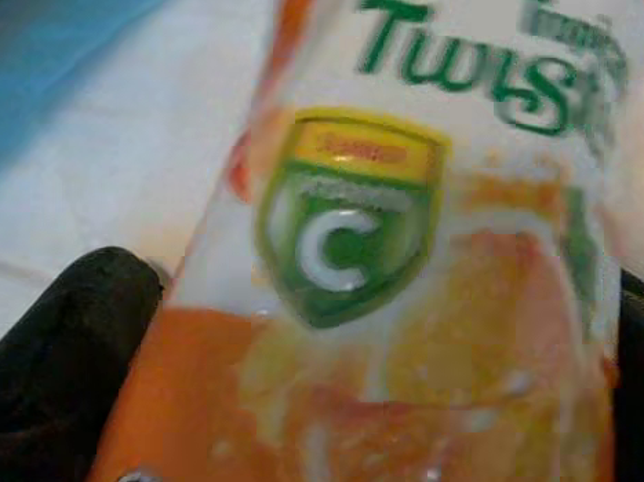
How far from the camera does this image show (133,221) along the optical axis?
4.47 inches

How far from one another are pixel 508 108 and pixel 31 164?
0.102 metres

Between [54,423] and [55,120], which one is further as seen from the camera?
[55,120]

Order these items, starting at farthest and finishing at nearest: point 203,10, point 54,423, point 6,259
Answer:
point 203,10 → point 6,259 → point 54,423

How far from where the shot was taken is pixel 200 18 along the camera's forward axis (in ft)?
0.432

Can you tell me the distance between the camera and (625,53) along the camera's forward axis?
0.259 ft

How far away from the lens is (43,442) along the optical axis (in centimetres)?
5.9

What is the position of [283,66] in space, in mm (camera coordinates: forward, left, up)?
(72, 5, 23)

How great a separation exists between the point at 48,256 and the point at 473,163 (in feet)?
0.286

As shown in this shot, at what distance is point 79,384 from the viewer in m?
0.066

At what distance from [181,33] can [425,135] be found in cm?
8.9

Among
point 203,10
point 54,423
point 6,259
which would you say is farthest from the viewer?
point 203,10

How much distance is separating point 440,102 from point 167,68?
0.083 m

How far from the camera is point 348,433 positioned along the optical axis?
5.7 cm

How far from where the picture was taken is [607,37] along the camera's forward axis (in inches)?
2.90

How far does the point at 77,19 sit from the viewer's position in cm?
13.2

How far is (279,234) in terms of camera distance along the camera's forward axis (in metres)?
0.062

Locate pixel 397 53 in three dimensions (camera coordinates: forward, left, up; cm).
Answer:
(6.7, -0.9, 2.2)

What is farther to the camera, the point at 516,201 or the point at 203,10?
the point at 203,10

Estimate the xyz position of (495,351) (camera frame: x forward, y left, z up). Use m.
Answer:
(0.059, -0.018, -0.011)

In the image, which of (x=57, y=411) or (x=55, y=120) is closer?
(x=57, y=411)

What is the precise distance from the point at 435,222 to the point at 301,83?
24 mm
